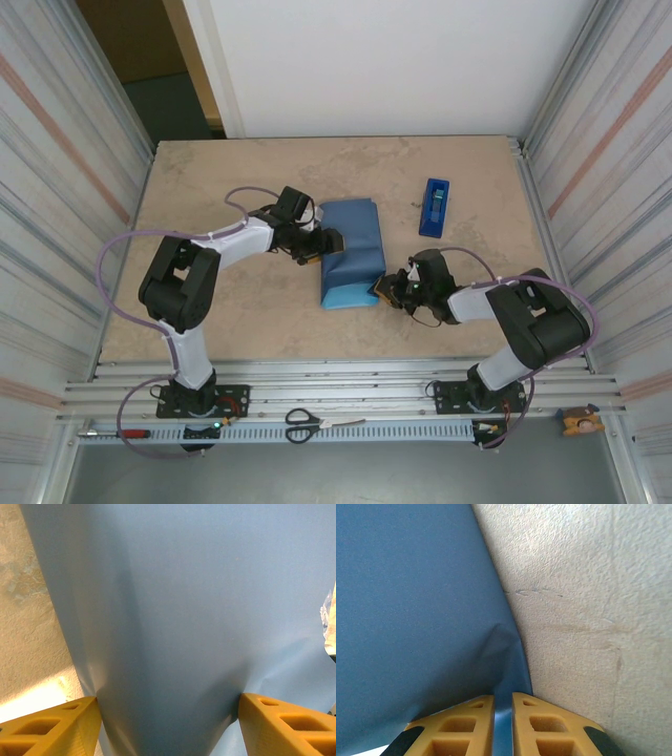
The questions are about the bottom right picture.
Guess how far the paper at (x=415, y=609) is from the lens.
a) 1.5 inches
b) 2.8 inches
b)

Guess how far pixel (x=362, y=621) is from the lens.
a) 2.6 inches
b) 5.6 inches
a)

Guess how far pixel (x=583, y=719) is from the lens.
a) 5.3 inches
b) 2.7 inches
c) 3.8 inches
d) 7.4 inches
b)

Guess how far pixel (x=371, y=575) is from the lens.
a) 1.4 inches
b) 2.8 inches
b)

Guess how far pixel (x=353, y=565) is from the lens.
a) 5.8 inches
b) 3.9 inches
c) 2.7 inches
c)

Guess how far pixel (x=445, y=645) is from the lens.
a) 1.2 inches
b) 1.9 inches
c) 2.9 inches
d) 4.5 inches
c)

